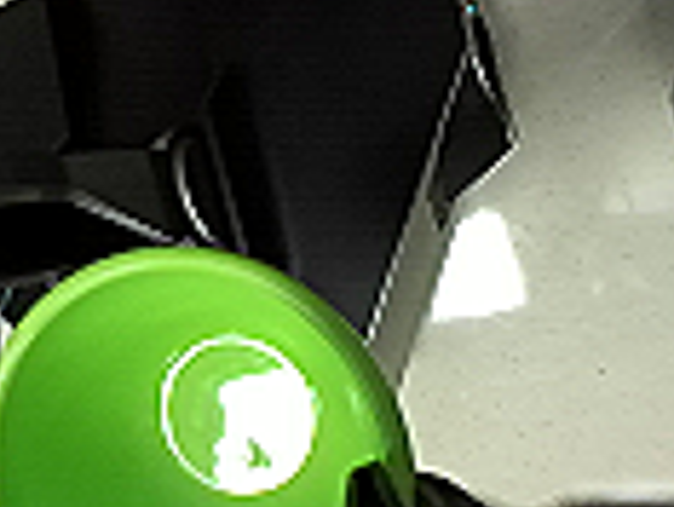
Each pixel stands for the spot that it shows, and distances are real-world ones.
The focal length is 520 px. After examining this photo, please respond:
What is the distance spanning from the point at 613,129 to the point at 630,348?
11.27 inches

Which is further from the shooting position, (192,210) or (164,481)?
(192,210)

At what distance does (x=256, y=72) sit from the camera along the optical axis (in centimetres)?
46.7

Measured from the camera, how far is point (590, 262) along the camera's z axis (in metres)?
0.700

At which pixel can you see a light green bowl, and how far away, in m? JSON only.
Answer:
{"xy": [187, 406], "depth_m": 0.179}

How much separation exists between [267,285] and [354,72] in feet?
1.080

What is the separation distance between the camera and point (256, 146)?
46.6 cm

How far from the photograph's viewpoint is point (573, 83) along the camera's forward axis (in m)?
0.669

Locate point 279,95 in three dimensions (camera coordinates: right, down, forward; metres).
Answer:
(-0.051, -0.140, 0.461)

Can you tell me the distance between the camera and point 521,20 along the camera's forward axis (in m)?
0.674

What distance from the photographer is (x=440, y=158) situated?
0.441m

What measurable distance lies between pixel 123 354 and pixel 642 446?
2.489 feet

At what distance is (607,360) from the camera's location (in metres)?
0.711

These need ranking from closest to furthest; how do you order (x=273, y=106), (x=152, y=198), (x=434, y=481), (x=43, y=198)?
(x=434, y=481) < (x=43, y=198) < (x=152, y=198) < (x=273, y=106)

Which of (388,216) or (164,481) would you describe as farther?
(388,216)

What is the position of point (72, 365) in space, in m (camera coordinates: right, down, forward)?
(-0.083, 0.035, 0.160)

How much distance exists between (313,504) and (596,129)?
0.647m

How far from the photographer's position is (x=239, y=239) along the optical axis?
446 mm
